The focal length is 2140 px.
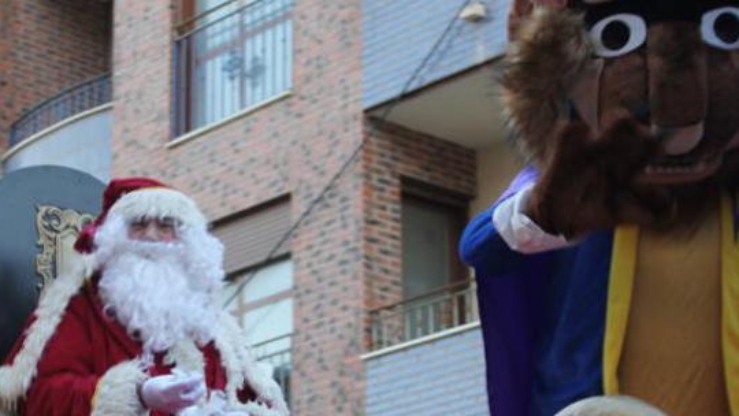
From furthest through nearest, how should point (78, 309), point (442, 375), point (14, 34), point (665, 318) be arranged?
point (14, 34), point (442, 375), point (78, 309), point (665, 318)

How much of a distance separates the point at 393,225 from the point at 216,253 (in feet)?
30.5

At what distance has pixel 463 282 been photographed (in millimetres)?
14552

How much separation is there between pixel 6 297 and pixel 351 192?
9.38 m

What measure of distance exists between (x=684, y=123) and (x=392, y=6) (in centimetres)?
1146

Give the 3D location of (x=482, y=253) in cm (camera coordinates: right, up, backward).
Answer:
(20, -8, -382)

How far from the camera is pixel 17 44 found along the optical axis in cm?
1942

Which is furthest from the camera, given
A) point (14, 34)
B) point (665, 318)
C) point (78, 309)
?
point (14, 34)

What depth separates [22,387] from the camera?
5.05 m

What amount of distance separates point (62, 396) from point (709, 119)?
75.6 inches

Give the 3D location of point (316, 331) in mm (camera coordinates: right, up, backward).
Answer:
(-365, -859, -14832)

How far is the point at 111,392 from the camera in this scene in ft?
15.9

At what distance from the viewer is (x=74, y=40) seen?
20.0 metres

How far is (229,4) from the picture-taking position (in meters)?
16.7

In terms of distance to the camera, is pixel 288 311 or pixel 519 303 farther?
pixel 288 311

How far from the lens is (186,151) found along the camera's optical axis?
54.4 feet

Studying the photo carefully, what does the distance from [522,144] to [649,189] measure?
1.57ft

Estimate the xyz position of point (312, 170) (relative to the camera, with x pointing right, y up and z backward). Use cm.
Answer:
(-41, 27, -1530)

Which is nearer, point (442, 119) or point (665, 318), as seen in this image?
point (665, 318)

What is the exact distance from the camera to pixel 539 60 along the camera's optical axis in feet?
12.5

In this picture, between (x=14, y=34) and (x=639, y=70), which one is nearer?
(x=639, y=70)

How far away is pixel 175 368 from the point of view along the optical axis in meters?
5.17

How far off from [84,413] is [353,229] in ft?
32.2
